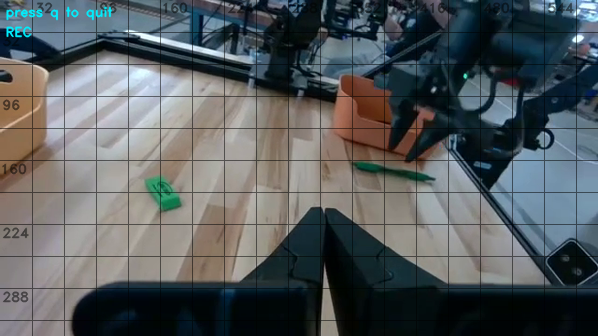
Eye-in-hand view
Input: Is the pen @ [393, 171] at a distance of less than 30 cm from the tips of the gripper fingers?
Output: no
